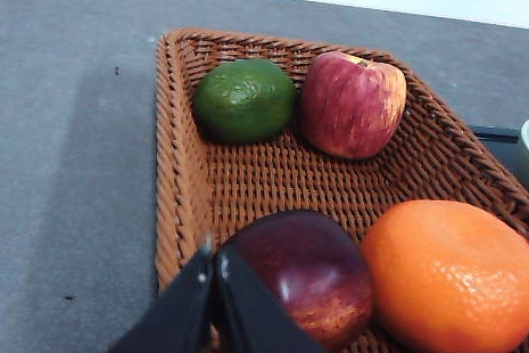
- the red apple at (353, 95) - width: 6.7cm
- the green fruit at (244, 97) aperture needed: 7.0cm
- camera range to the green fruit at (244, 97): 33.7cm
